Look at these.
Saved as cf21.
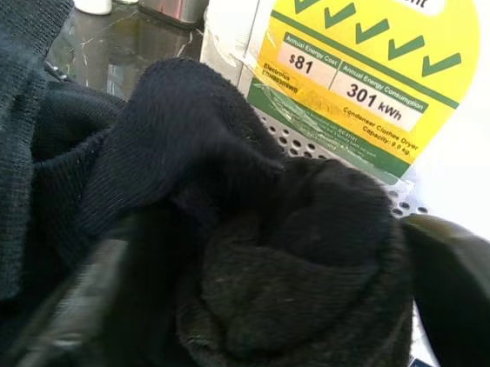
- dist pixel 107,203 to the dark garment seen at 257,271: 4 centimeters
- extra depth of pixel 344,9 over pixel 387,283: 6 centimeters
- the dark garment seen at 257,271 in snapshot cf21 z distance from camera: 7 centimeters
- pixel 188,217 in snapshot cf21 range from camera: 9 centimeters
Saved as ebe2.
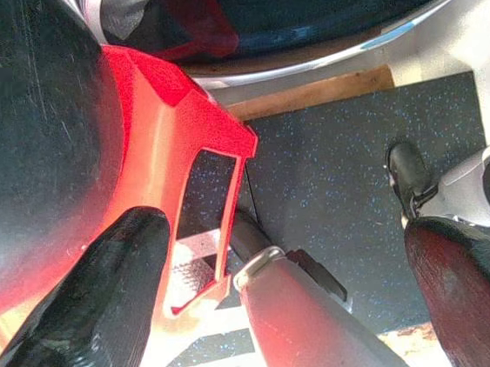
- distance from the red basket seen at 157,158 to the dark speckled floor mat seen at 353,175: 50 centimeters
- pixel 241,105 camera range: 72 centimeters
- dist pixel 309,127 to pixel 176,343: 44 centimeters
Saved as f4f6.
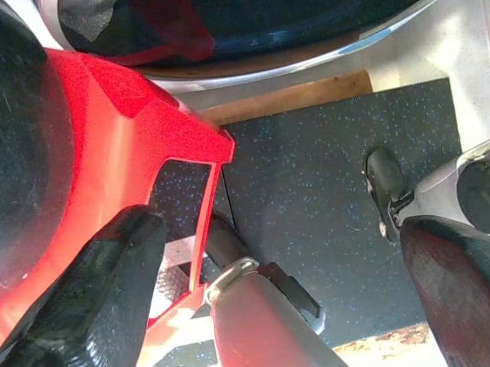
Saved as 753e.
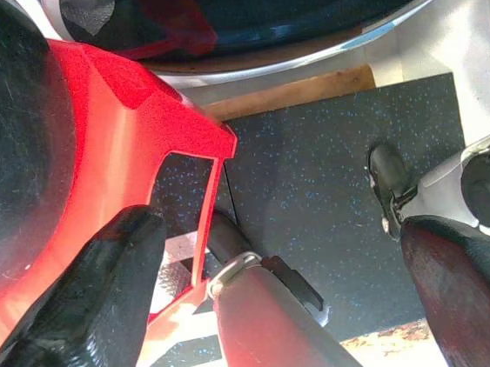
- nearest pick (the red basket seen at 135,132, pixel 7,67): pixel 7,67
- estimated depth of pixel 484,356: 6 centimeters
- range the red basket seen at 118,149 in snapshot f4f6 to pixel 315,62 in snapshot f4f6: 48 centimeters
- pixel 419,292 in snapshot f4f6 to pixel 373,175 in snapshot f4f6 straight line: 61 centimeters
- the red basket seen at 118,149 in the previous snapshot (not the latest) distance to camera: 23 centimeters
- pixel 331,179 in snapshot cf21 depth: 8 centimeters
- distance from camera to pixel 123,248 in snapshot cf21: 7 centimeters
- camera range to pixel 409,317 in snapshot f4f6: 71 centimeters
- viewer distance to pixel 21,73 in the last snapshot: 14 centimeters
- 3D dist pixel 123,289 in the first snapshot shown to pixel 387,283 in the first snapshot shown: 5 centimeters
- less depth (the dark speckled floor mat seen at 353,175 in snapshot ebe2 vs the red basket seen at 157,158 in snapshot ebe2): the red basket
